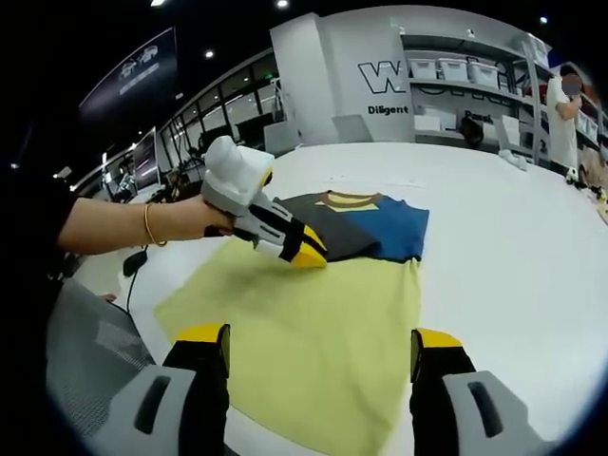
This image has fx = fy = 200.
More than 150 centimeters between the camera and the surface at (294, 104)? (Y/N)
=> Y
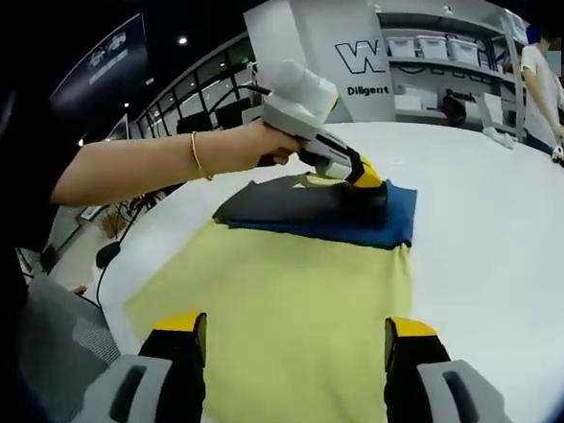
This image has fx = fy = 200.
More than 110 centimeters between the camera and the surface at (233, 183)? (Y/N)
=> N
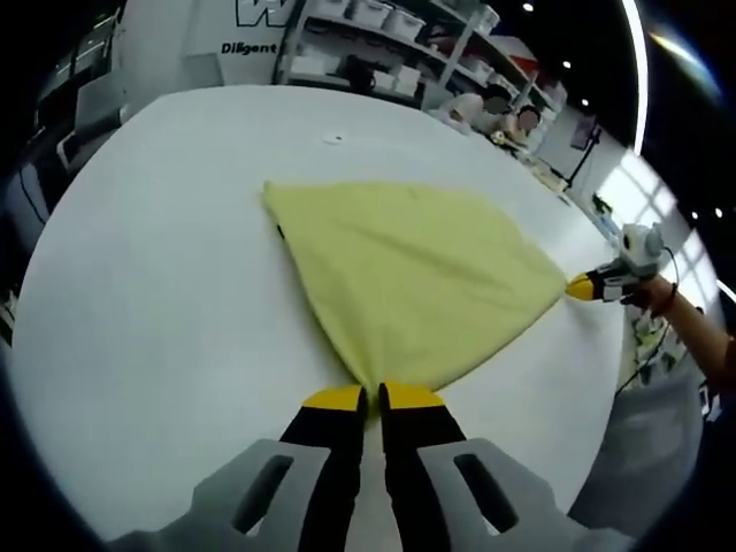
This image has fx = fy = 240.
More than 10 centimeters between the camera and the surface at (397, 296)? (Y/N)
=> Y
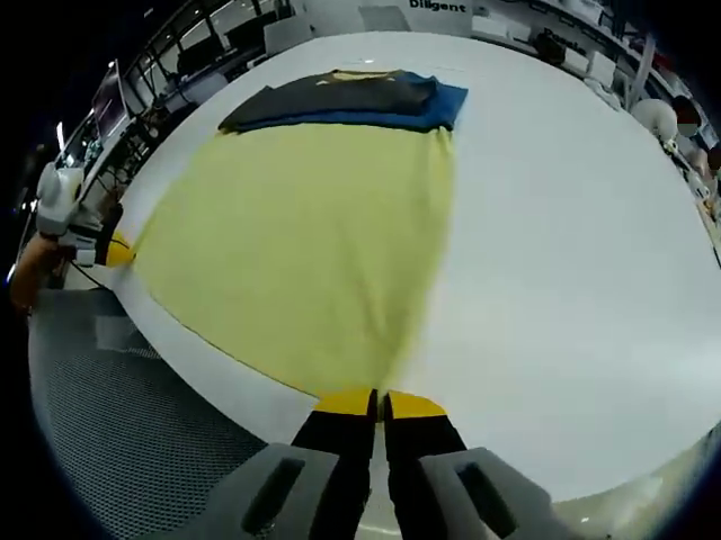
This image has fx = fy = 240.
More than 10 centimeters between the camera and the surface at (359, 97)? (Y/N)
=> Y
